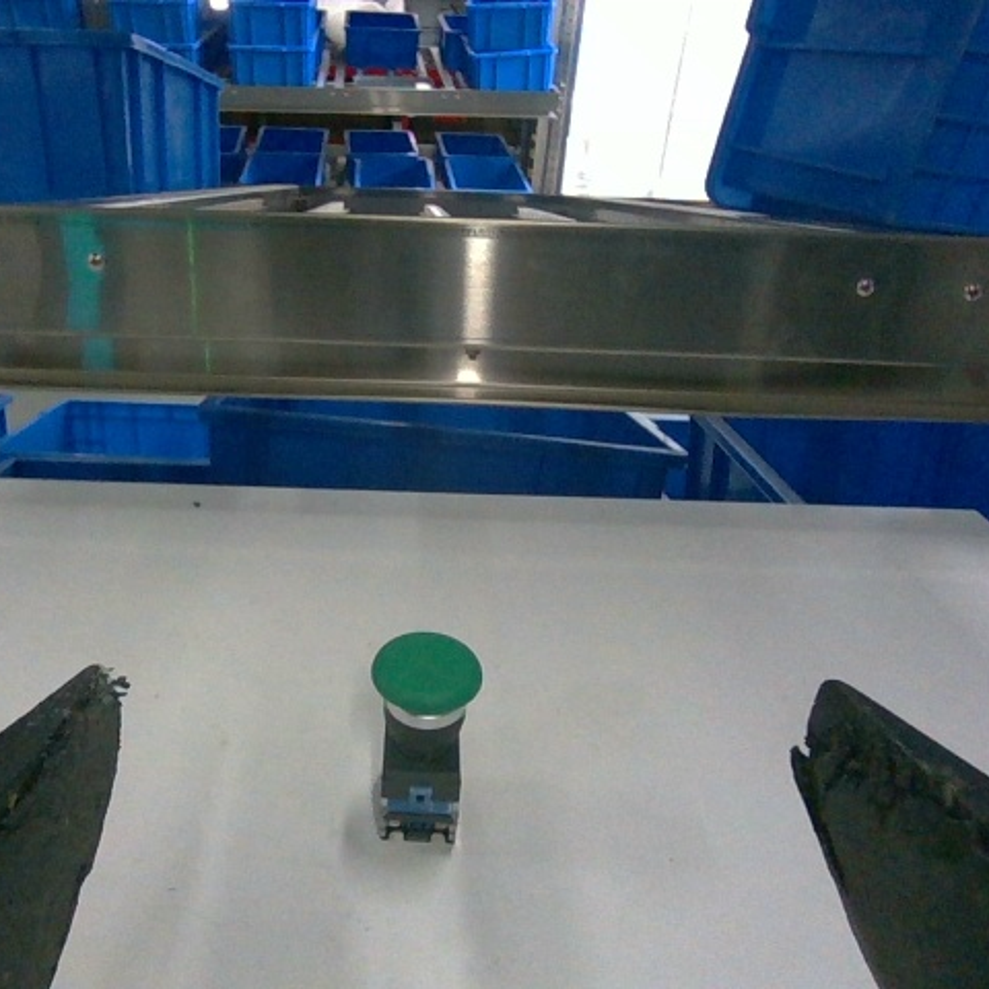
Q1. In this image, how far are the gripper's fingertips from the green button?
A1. Distance is 19.4cm.

